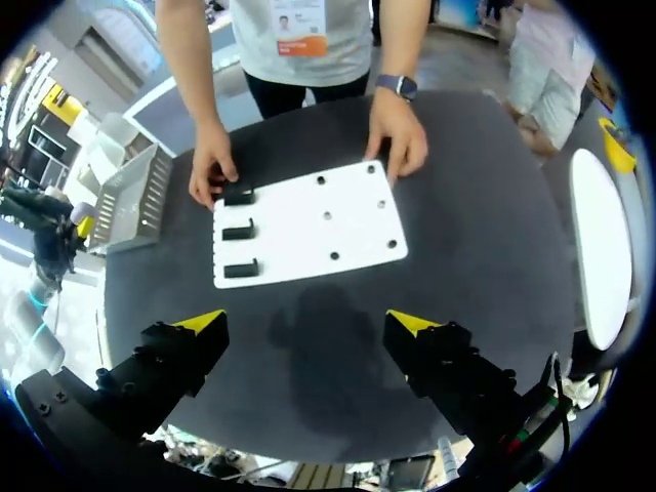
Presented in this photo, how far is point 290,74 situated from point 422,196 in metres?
0.440

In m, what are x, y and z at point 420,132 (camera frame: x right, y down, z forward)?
(0.152, -0.154, 0.260)

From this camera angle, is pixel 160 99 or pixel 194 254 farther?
pixel 160 99

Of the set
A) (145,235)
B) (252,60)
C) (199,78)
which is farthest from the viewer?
(252,60)

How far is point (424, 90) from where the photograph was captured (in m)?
0.345

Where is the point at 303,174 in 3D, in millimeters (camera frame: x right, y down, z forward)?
(-19, -106, 346)

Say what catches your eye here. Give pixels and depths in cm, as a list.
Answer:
- board (308, 222): 31.6 cm

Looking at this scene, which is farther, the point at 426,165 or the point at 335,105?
the point at 335,105

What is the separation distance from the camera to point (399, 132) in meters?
0.259

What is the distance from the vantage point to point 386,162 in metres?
0.322

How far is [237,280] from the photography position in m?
0.317

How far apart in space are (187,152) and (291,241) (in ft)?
1.258

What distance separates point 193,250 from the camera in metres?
0.355

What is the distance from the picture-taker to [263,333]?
0.291m

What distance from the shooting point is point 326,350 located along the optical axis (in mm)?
268

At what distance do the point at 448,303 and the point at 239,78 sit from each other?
2447mm

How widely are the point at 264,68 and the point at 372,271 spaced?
0.539 meters

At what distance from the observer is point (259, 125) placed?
0.408 meters
